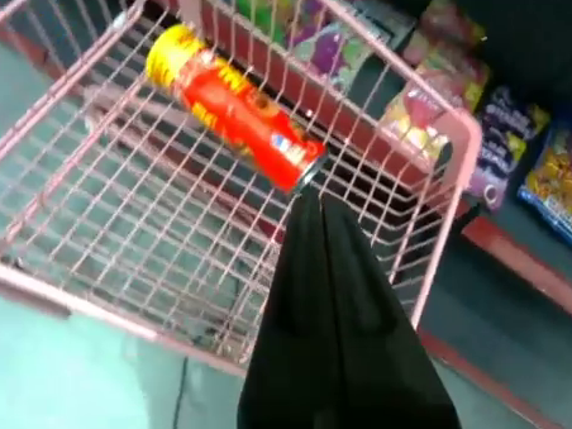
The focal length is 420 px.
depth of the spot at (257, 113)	16.0in
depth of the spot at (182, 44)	16.2in
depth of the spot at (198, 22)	19.1in
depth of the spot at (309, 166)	16.0in
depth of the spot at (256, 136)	16.0in
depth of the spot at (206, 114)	16.4in
